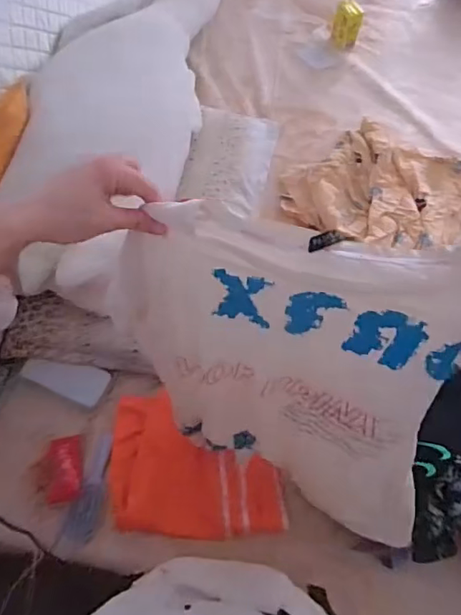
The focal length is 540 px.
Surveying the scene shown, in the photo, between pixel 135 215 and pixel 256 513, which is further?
pixel 256 513

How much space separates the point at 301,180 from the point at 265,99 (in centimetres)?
28.3

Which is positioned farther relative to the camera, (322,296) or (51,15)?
(51,15)

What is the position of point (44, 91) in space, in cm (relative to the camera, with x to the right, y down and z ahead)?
(-32.6, -38.1, 92.8)

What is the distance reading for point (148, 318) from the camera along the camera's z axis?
2.083 feet

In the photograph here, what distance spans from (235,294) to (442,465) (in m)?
0.519

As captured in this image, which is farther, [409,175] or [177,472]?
[409,175]

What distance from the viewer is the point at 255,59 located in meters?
1.365

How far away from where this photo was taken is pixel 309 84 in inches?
51.76

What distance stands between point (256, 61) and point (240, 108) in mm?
155

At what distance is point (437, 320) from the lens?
1.540ft

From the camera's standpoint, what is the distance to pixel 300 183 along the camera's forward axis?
3.892ft

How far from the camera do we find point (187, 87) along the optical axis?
113.0 centimetres

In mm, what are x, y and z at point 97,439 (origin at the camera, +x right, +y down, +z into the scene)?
(-227, 224, 956)

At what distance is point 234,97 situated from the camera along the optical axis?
1323mm

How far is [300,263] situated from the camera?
0.472 metres

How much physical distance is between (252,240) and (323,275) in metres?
0.070

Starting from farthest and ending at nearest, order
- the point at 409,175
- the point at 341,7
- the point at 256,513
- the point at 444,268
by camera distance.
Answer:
the point at 341,7 → the point at 409,175 → the point at 256,513 → the point at 444,268

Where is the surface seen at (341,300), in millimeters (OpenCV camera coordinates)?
(99, -7, 481)

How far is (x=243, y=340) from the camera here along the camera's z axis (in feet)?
1.996

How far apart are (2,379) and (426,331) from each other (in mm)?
809

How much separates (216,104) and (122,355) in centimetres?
70.7

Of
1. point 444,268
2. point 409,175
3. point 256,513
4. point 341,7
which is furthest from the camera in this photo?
point 341,7
